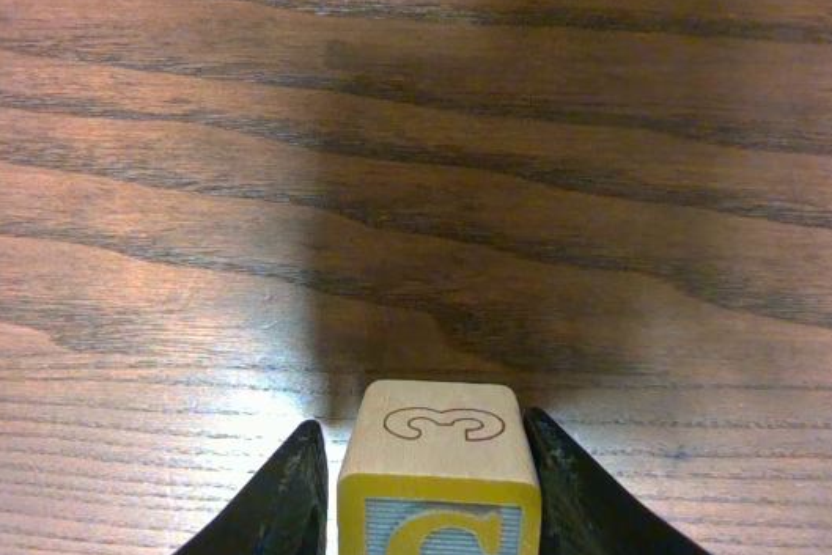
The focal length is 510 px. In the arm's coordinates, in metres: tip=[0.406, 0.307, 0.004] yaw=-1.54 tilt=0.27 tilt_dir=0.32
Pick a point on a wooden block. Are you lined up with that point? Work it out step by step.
Wooden block: pixel (439, 455)
Going straight down, the gripper lands at: (409, 461)
Error right in the picture ≈ 0.006 m
Error up in the picture ≈ 0.010 m
Picture right, in the arm's axes = (cos(yaw), sin(yaw)) = (cos(-1.54), sin(-1.54)) = (0.031, -1.000)
Picture up, in the arm's axes = (-sin(yaw), cos(yaw)) = (1.000, 0.031)
Move = error right · picture right + error up · picture up = 0.006 · (0.031, -1.000) + 0.010 · (1.000, 0.031) = (0.010, -0.006) m
Goal = tip + move = (0.406, 0.307) + (0.010, -0.006) = (0.416, 0.301) m
Distance to move = √(0.010² + (-0.006)²) = 0.012 m
Lined up (within 0.02 m)? 0.012 < 0.02, so yes
